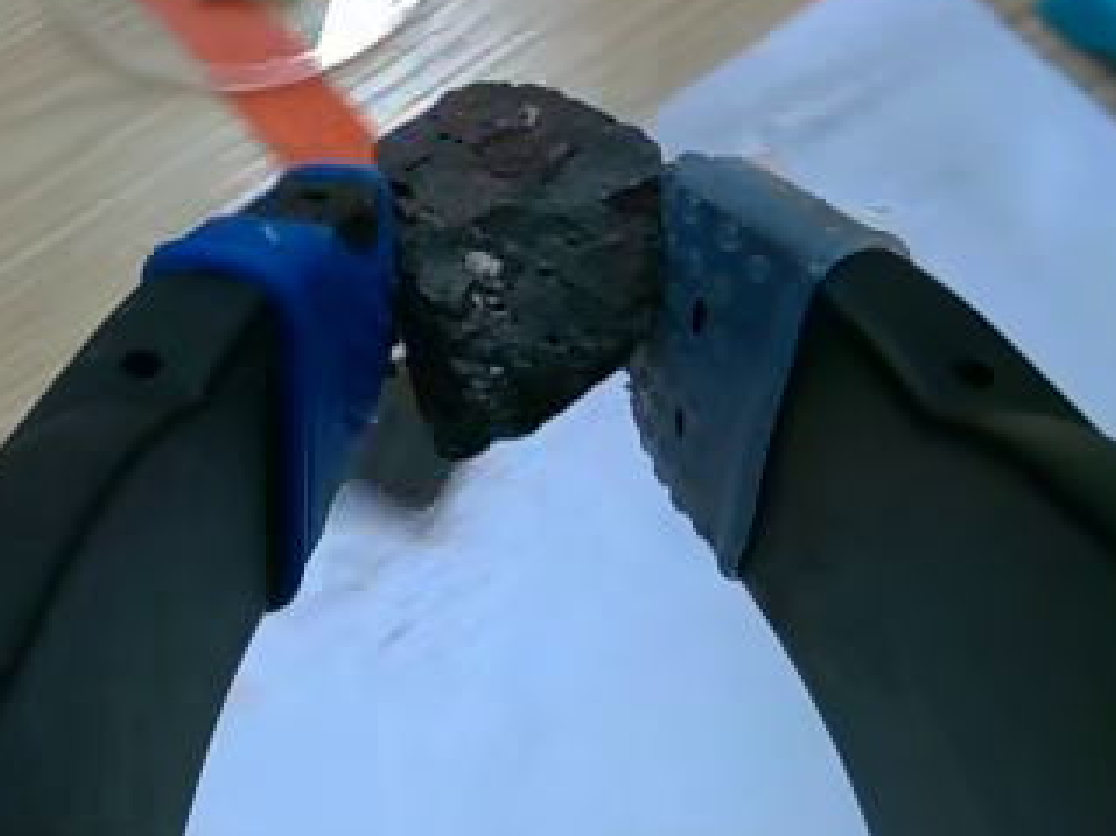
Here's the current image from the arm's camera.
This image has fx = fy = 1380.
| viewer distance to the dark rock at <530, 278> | 5 inches. |
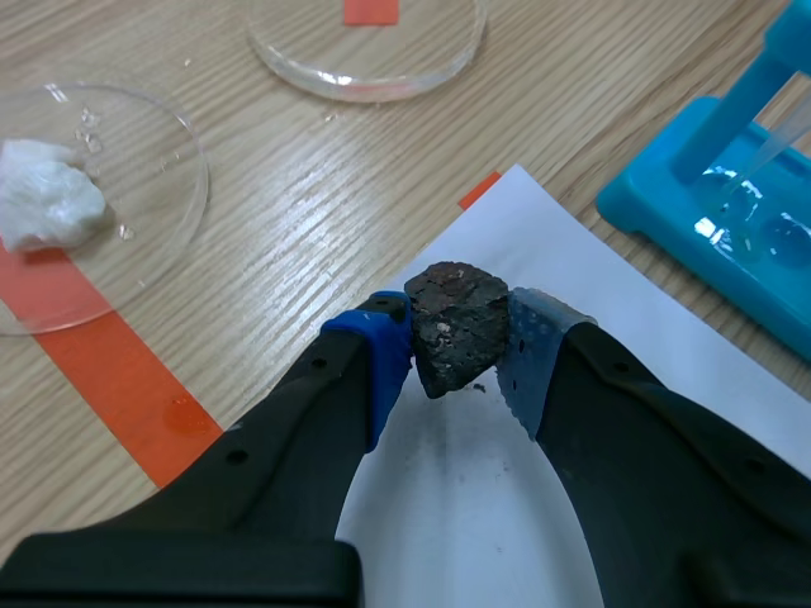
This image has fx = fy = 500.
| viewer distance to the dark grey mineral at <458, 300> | 5 inches. |
